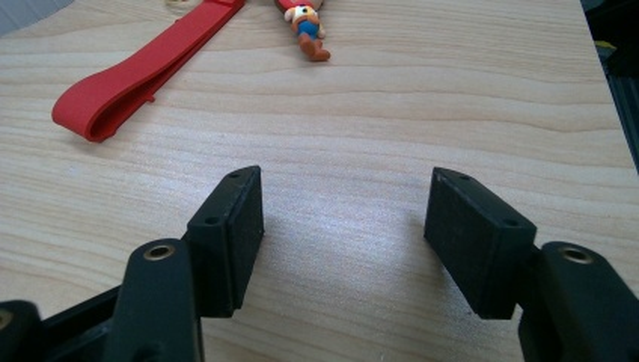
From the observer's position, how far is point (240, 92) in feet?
0.456

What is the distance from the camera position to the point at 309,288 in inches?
3.96

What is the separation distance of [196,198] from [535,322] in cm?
10.2

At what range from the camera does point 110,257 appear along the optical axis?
0.105 meters

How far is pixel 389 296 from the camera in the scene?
0.100m

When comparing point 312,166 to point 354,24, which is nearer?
point 312,166

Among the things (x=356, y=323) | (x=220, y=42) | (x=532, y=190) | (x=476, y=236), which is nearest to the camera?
(x=476, y=236)

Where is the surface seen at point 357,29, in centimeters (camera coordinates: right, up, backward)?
(1.9, 7.4, -16.0)

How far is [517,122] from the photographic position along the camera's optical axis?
132 mm

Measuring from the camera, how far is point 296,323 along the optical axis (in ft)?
0.315

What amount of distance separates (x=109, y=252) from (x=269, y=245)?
5.2 cm

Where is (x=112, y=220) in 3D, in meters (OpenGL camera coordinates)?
(-0.070, -0.014, -0.111)

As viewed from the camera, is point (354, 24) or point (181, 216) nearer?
point (181, 216)

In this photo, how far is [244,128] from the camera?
130 millimetres

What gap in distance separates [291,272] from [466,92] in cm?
10.5

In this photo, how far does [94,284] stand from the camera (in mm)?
101

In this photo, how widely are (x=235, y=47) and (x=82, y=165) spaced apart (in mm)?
81

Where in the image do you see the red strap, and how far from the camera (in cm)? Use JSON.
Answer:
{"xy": [142, 68], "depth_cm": 13.5}
